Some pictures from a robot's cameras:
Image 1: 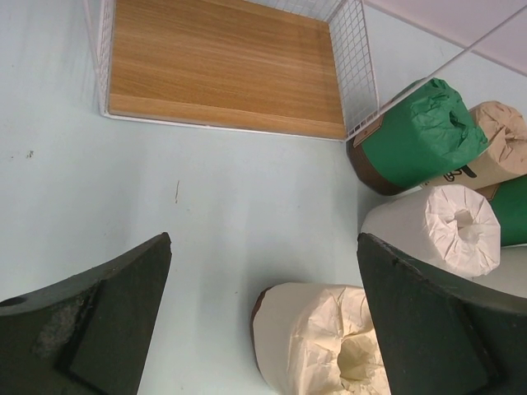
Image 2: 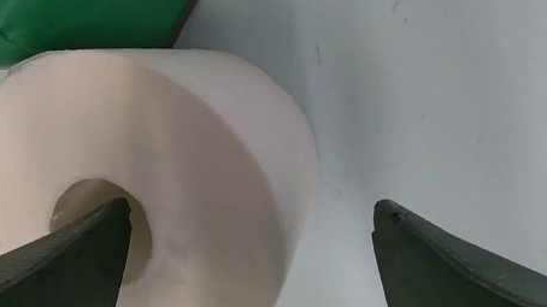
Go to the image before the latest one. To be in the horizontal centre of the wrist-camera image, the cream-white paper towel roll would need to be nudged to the left.
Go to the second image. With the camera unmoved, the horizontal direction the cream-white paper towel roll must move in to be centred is right.
